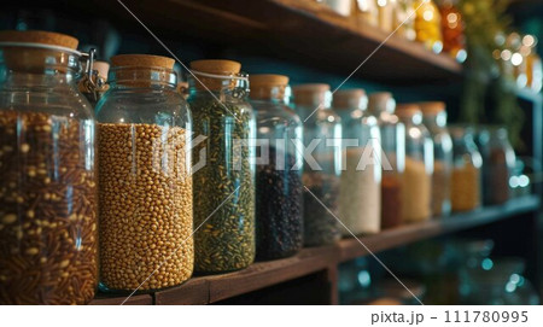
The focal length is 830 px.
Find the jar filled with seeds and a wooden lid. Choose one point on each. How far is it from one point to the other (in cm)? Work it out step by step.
Jar filled with seeds: pixel (145, 177), depth: about 85.0 cm
Wooden lid: pixel (142, 60), depth: about 88.3 cm
Gap across the image: about 12.4 cm
Depth gap = 88.3 - 85.0 = 3.3 cm
Total distance = sqrt(gap across the image^2 + depth gap^2) = sqrt(12.4^2 + 3.3^2) = 12.8 cm
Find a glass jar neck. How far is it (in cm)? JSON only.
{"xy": [141, 77], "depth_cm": 88.3}
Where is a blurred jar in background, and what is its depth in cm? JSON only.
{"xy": [358, 164], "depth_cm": 124.0}
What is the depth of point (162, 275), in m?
0.861
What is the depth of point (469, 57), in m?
1.673
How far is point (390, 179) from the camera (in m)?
1.348
